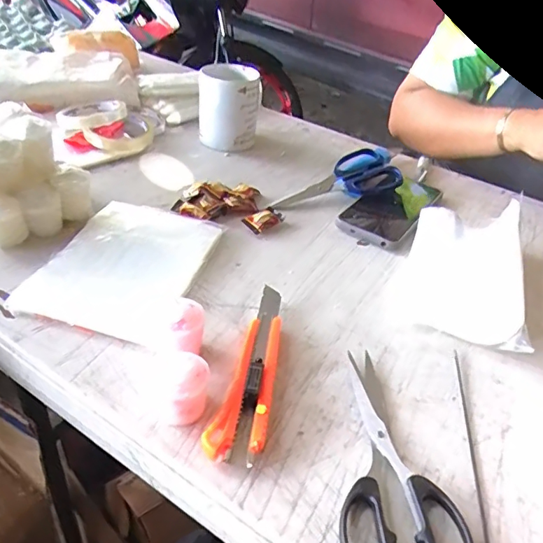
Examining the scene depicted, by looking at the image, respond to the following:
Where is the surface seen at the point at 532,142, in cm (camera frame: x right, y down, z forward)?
(34.2, -16.9, 64.8)

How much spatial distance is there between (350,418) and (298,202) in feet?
0.956

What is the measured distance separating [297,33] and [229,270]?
2.020m

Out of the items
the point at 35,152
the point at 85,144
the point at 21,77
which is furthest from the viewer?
the point at 21,77

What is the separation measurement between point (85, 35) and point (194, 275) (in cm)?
55.7

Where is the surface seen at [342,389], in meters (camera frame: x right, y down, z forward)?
(0.055, 0.092, 0.387)

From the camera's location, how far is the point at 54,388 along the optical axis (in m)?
0.384

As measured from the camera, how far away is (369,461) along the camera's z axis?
0.341 metres

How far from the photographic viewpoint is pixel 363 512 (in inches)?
12.36

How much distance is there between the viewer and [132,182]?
0.594 meters

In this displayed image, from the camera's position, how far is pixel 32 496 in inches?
21.42

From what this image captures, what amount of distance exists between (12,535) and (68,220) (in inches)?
13.10

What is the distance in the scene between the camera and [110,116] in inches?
25.84

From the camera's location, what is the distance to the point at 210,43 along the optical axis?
190.2 cm

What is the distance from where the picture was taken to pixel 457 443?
358 millimetres

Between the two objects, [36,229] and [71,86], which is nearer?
[36,229]

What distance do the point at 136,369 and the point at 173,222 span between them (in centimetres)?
19.5

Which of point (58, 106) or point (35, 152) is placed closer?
point (35, 152)

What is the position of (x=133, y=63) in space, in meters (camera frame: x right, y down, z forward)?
(-0.233, -0.351, 0.836)

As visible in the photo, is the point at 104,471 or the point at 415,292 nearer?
the point at 415,292

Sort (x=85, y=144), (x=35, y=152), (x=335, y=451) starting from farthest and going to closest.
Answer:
(x=85, y=144) → (x=35, y=152) → (x=335, y=451)

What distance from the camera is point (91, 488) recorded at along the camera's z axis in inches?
29.34

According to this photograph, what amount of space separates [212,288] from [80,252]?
0.131 meters
